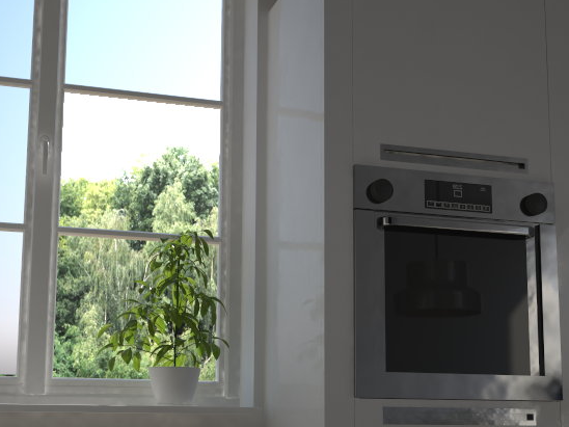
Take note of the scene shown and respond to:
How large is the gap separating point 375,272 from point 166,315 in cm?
74

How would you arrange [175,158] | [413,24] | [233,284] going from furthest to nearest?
[175,158]
[233,284]
[413,24]

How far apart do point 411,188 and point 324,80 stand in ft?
1.21

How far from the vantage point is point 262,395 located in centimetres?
277

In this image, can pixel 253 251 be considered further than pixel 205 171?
No

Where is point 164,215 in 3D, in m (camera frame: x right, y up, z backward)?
(-1.60, -0.03, -12.29)

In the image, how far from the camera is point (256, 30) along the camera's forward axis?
9.92 ft

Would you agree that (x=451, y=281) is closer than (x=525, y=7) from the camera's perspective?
Yes

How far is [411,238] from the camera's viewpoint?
2.47 meters

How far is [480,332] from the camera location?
2.48 meters

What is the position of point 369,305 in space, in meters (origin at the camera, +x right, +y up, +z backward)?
(0.22, -0.24, -2.37)

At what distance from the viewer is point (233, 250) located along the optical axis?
9.85 feet

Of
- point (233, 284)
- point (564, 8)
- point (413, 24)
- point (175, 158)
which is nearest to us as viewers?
point (413, 24)

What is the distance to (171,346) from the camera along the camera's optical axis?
2.64m

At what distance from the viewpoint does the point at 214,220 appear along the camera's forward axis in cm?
1254

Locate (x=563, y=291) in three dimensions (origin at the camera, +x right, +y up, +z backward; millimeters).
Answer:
(778, -219, -2586)

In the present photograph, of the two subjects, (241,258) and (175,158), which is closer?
(241,258)

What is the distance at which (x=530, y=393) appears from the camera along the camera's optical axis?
8.11ft

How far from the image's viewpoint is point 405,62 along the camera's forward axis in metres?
2.57

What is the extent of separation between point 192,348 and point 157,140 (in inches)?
111

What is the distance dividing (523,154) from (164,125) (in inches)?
402

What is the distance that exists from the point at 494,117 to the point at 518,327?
591mm

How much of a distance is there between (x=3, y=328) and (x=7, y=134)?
0.61 metres
